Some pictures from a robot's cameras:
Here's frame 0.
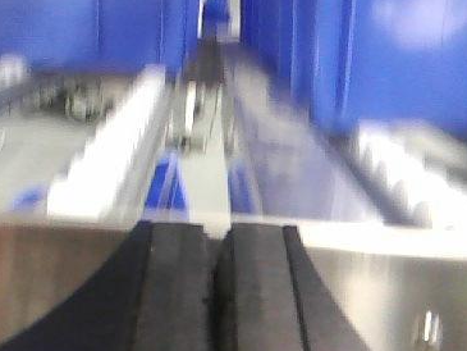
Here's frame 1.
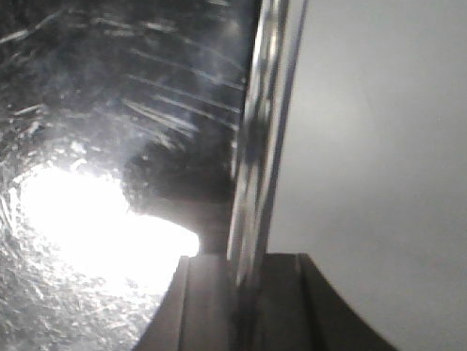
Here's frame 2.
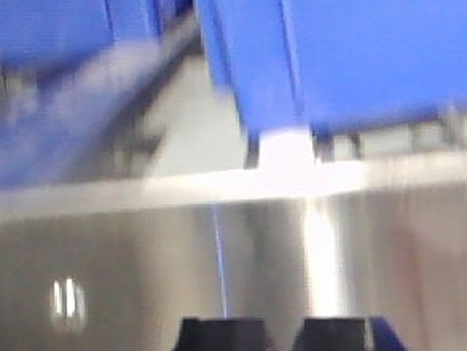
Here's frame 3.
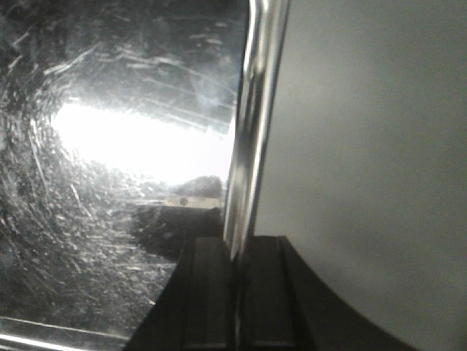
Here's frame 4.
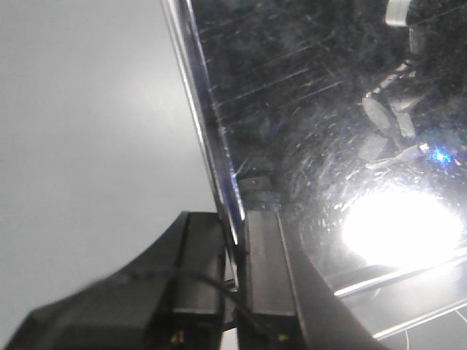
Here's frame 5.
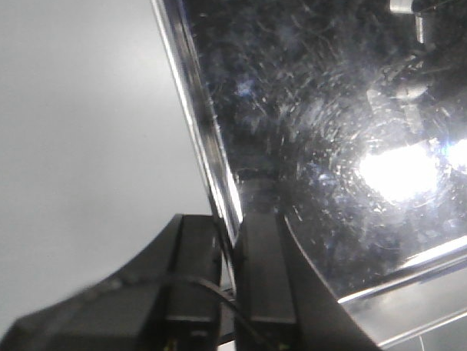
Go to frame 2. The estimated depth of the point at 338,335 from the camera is 4 in.
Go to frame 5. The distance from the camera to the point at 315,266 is 6 in.
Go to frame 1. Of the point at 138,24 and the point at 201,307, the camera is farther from the point at 138,24.
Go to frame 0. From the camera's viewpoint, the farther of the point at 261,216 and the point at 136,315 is the point at 261,216.
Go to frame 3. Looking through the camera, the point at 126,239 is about 6 in away.
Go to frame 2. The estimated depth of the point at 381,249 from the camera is 8 in.
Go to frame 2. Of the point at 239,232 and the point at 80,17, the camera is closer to the point at 239,232.
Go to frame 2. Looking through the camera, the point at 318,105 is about 13 in away.
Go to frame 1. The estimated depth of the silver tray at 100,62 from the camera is 6 in.
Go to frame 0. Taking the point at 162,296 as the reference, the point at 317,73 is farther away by 13 in.
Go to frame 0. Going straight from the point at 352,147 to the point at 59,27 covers 14 in.
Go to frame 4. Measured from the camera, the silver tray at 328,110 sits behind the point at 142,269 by 3 in.
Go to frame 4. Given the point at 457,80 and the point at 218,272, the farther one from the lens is the point at 457,80.
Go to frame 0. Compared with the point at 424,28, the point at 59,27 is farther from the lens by 8 in.
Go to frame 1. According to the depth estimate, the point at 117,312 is 6 in from the camera.
